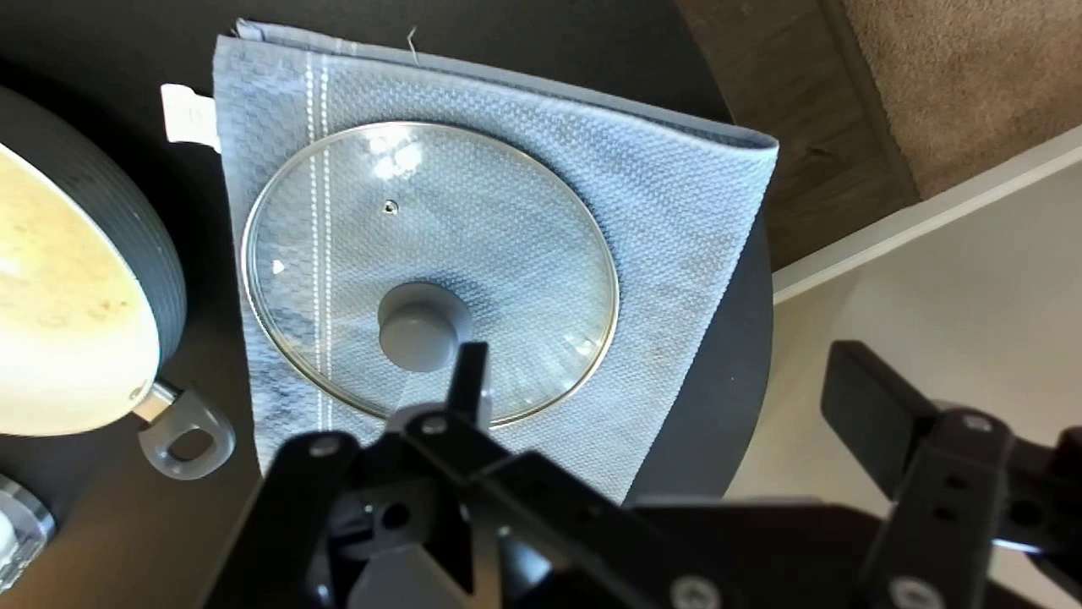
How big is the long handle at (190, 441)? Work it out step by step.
Real size ≈ 7.1 cm
Endpoints: (141, 402), (219, 465)
Size in pixels = sqrt((219 - 141)^2 + (465 - 402)^2) = 100 px
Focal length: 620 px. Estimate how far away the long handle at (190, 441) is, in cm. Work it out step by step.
Distance = focal length * real size / size in pixels = 620 * 7.1 / 100 = 44.0 cm
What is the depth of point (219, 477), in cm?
58.9
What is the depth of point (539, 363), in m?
0.483
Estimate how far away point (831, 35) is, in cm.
112.2
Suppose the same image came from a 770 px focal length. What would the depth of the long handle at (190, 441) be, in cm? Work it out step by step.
Distance = focal length * real size / size in pixels = 770 * 7.1 / 100 = 54.7 cm
